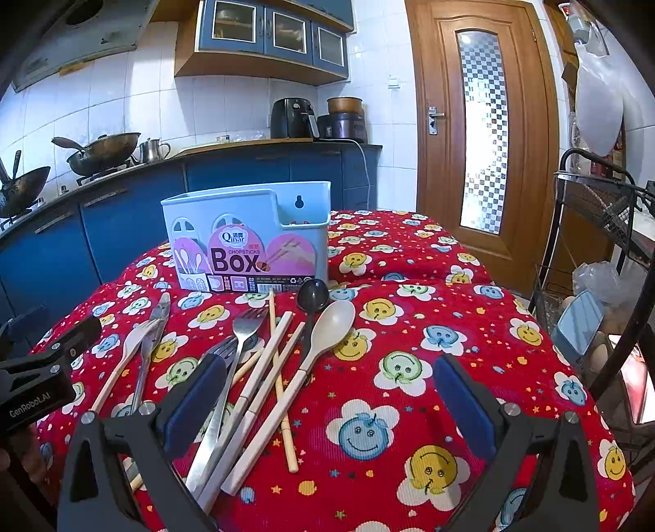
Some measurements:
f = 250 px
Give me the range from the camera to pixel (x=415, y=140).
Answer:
1.288 m
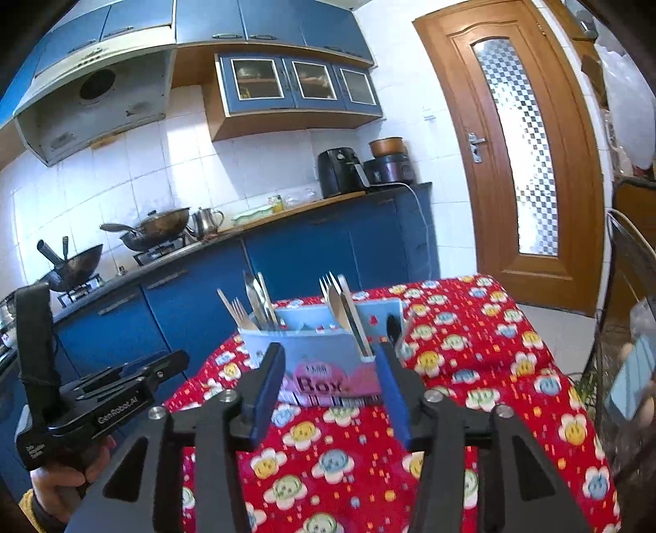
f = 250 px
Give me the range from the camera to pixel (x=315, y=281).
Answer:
1.020 m
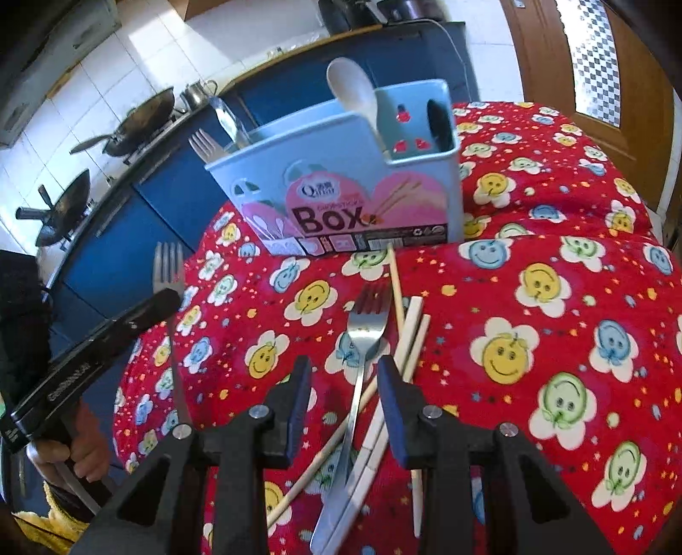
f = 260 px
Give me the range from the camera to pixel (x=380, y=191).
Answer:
0.156 m
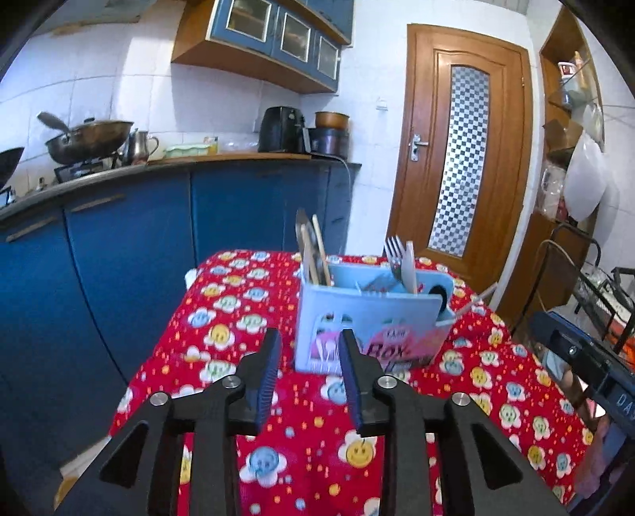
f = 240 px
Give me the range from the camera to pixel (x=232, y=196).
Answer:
0.771 m
